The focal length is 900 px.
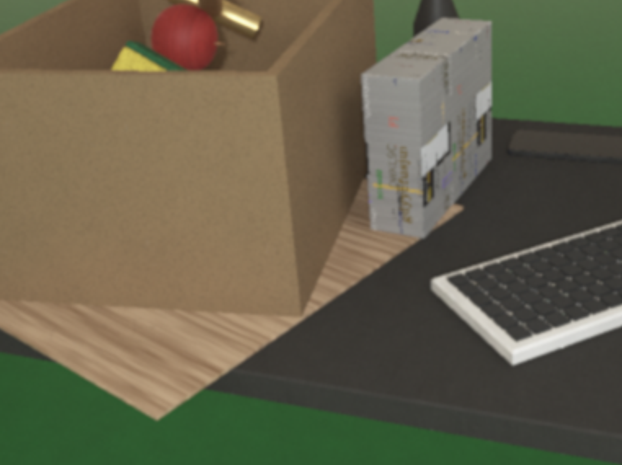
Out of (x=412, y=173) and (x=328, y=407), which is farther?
(x=412, y=173)

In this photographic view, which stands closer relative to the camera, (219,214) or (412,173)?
(219,214)

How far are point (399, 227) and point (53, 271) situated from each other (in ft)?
1.084

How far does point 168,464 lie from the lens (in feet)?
5.825

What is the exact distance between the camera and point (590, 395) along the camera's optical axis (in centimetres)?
66.6

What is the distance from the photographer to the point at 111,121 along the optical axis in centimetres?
74.2

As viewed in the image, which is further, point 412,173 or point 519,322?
point 412,173

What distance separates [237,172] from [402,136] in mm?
192

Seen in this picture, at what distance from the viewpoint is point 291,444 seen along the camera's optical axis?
70.44 inches

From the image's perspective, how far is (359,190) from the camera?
3.306 feet

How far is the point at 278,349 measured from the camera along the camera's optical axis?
0.755 metres

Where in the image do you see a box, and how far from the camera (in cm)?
(426, 124), 85.2 cm

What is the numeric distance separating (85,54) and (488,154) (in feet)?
1.531

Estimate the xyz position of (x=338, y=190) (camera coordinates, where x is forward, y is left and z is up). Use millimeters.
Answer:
(910, -28, 43)

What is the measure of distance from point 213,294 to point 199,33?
277 millimetres

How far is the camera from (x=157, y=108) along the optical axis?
2.381ft

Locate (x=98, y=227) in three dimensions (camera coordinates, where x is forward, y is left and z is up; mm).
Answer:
(796, 183, 5)

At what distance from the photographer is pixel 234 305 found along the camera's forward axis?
31.56 inches
